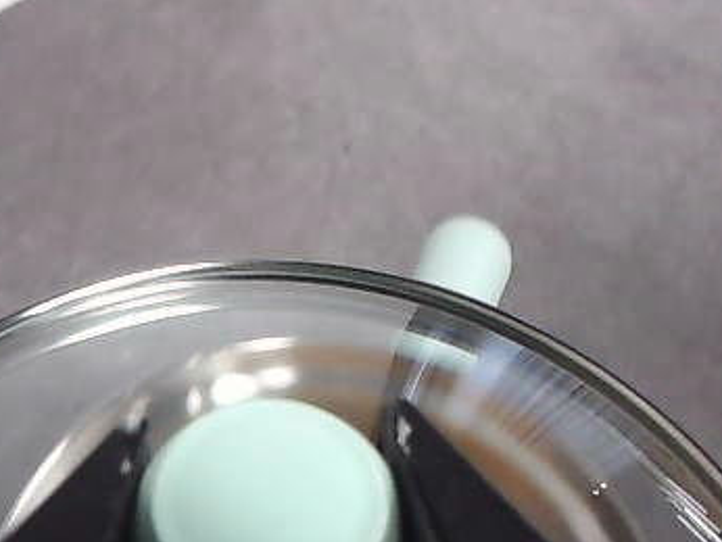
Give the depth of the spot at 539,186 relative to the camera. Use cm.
55.4 cm.
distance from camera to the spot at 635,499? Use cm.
15.4 cm.
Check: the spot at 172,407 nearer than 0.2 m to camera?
Yes.
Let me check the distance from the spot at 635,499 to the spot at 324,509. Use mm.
75 mm.
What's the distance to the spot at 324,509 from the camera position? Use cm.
9.6 cm.
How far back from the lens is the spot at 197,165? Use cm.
54.5 cm.
